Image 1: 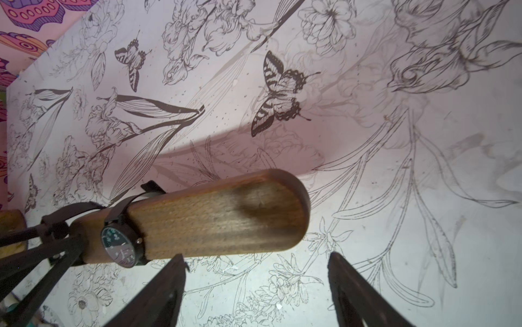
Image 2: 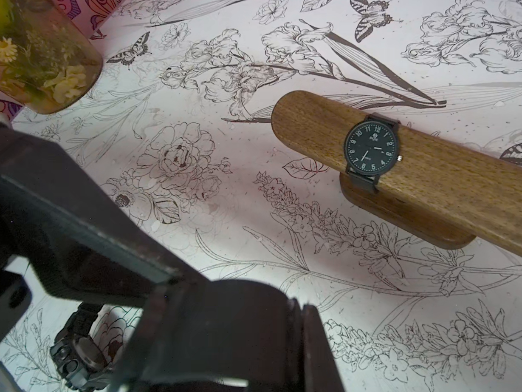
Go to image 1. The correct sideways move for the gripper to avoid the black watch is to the right.
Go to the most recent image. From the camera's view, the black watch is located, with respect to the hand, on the right.
